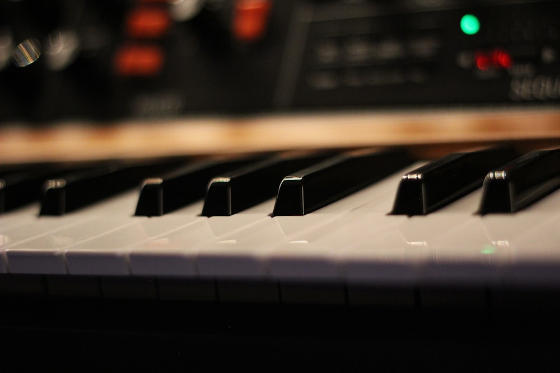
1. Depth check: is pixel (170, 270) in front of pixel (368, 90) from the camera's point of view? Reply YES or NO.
YES
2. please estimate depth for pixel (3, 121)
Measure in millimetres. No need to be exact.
409 mm
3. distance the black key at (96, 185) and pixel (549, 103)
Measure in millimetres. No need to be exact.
158 mm
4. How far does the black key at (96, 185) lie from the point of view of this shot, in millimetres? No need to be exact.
317 mm
